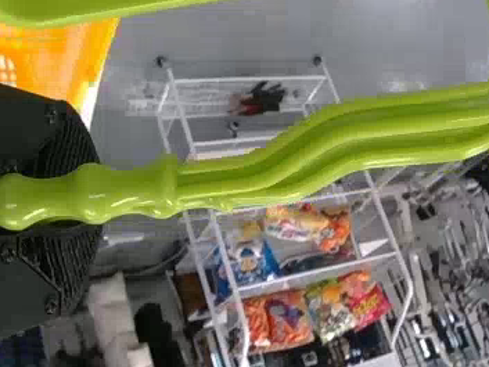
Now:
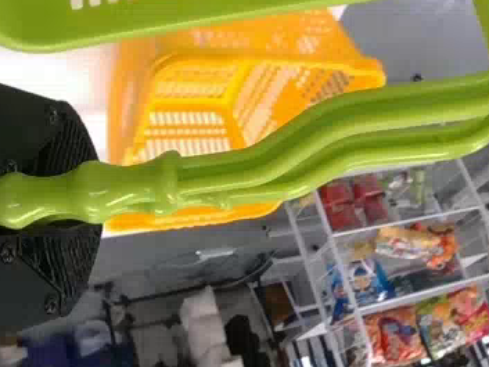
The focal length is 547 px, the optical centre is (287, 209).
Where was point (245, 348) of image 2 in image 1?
[156, 337]
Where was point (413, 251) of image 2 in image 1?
[302, 233]
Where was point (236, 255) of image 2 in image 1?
[148, 241]
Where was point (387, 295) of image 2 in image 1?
[273, 277]
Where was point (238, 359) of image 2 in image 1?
[145, 347]
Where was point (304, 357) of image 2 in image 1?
hidden
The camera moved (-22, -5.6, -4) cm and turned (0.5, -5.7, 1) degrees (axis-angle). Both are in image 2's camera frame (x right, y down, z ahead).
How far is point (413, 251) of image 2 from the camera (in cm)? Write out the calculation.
Same point in image 1: (302, 233)
Lens distortion: small
Without the rotation = (302, 233) rotated by (-0.5, 5.7, -1) degrees = (357, 237)
Disparity in x = 357 - 413 = -56 px
Pixels from centre = 357 - 287 = 70 px
Depth = (focal length * move right - pixels from centre * move ahead) / disparity = (547 * (-22) - 70 * (-4)) / (-56) = (-12034 - (-280)) / (-56) = -11754 / (-56) = 209.9 cm
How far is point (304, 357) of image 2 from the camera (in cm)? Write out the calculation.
Same point in image 1: hidden, so can't triangulate
Estimated depth: about 511.2 cm
